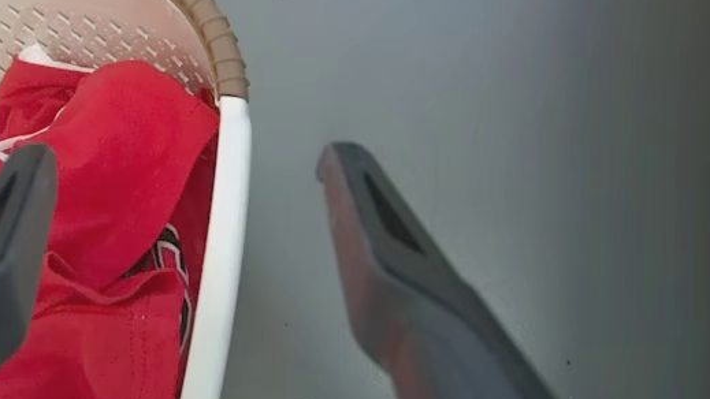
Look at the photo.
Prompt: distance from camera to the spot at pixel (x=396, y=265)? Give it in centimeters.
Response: around 8.7 cm

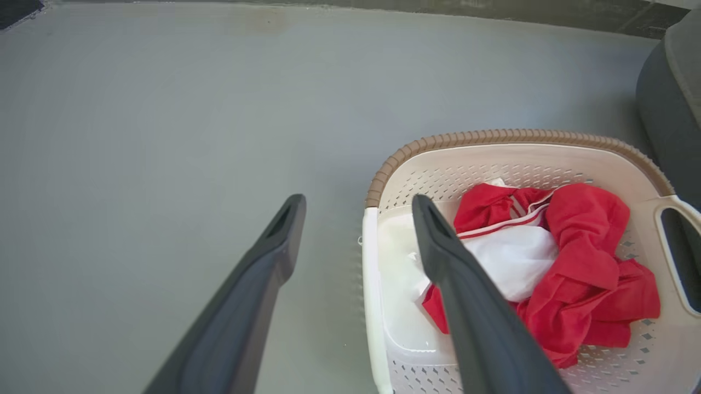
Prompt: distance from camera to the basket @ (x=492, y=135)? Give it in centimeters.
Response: around 22.2 cm

